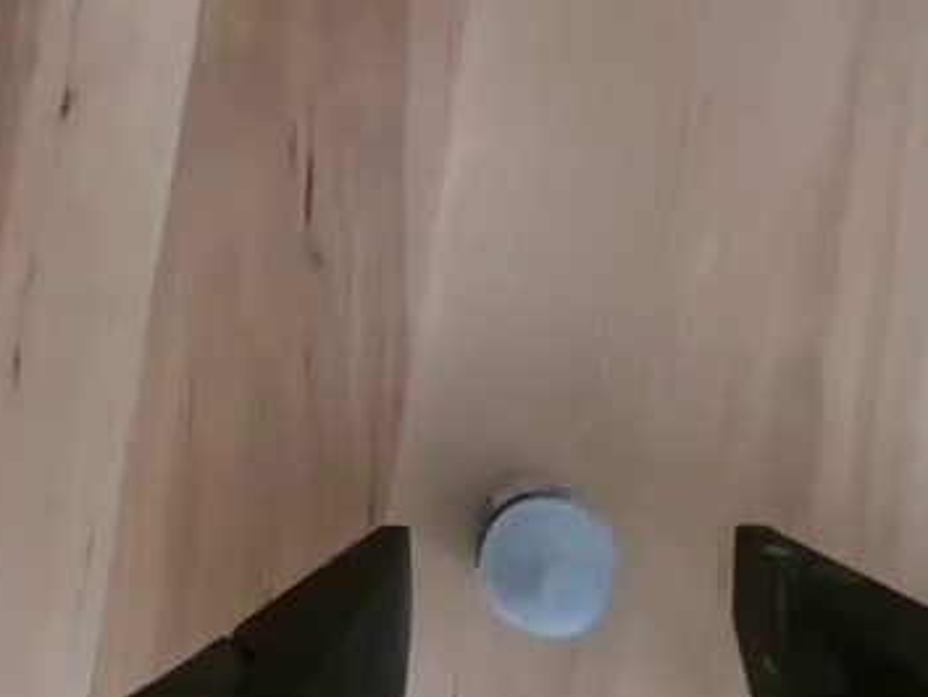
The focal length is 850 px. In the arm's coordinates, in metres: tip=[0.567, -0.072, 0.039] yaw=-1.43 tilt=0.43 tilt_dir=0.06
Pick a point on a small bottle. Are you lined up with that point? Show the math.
Small bottle: at (548, 564)
Spot straight below the gripper: (580, 558)
Gap right in the image: about -0.005 m
Gap up in the image: about 0.000 m
Image right, in the arm's axes = (cos(yaw), sin(yaw)) = (cos(-1.43), sin(-1.43)) = (0.140, -0.990)
Image up, in the arm's axes = (-sin(yaw), cos(yaw)) = (0.990, 0.140)
Move = gap right * image right + gap up * image up = -0.005 * (0.140, -0.990) + 0.000 * (0.990, 0.140) = (-0.001, 0.005) m
Target = tip + move = (0.567, -0.072) + (-0.001, 0.005) = (0.566, -0.067) m
Length of the move = sqrt((-0.001)^2 + 0.005^2) = 0.005 m
Lined up (within 0.02 m)? 0.005 < 0.02, so yes
